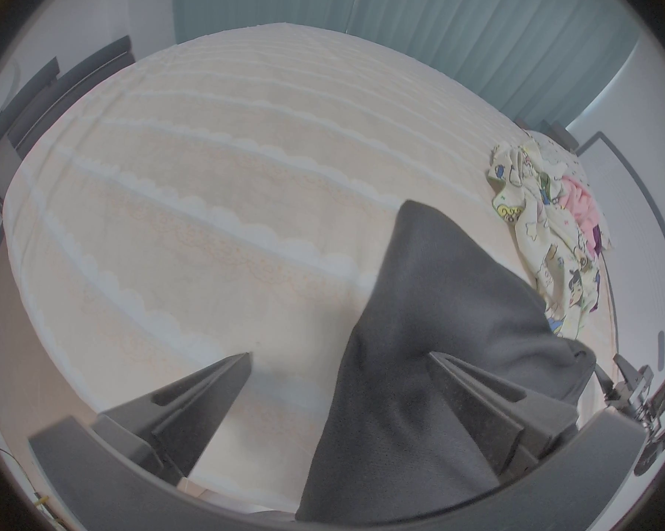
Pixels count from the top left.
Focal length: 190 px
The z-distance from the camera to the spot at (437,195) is 17.6 centimetres.
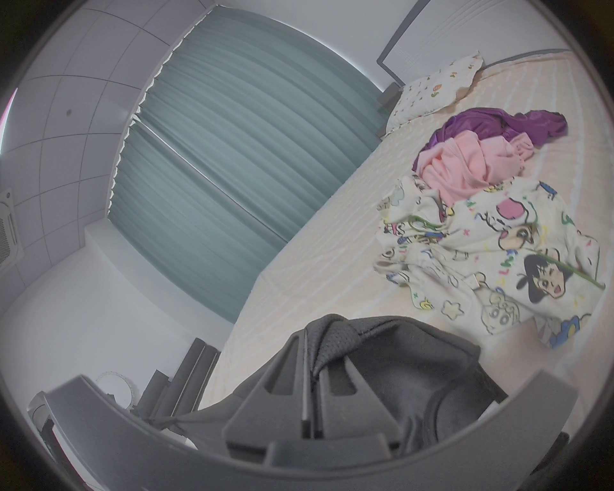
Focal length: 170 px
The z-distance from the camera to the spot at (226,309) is 212.5 centimetres.
